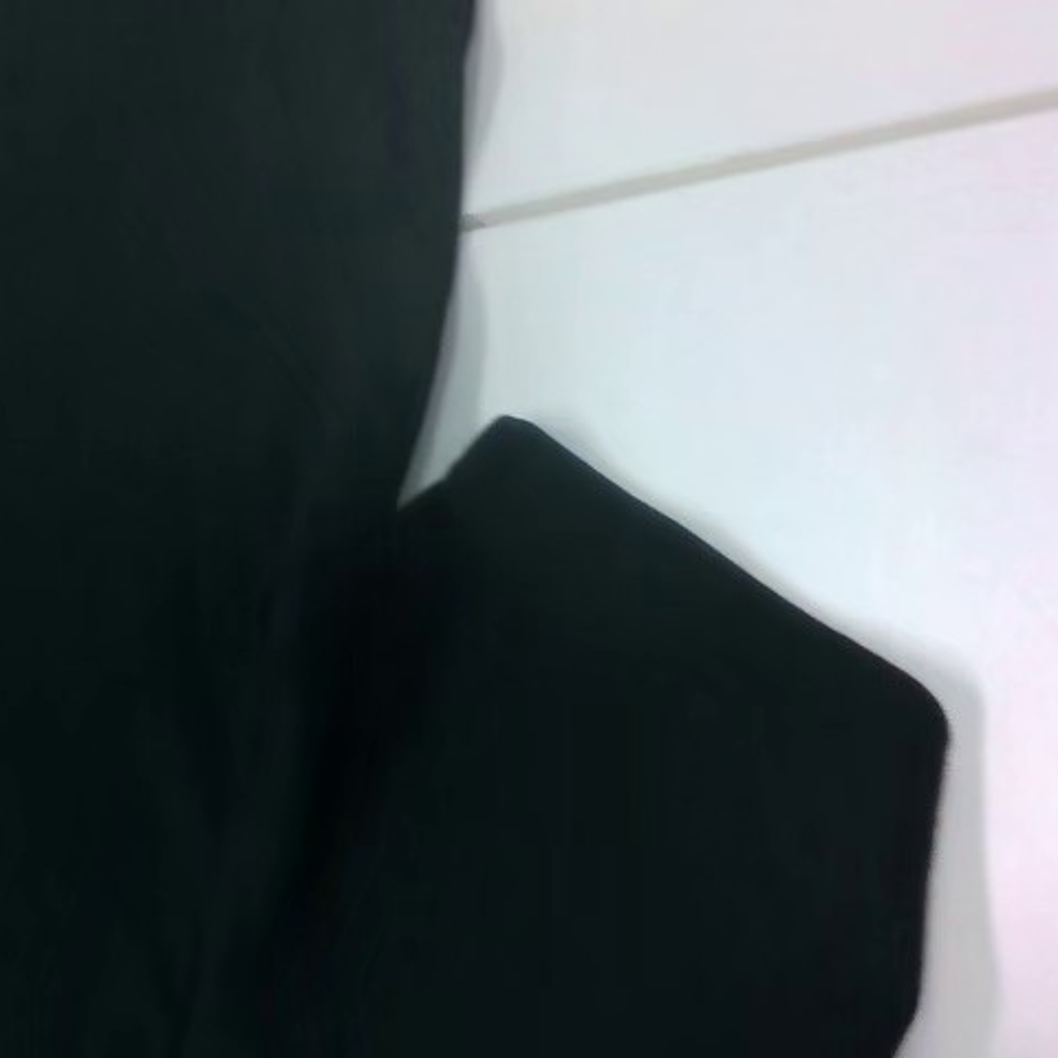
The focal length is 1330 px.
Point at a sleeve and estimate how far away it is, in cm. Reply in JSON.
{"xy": [662, 774], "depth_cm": 23.9}
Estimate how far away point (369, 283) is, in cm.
32.5
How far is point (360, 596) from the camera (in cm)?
27.9
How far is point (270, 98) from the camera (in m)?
0.371
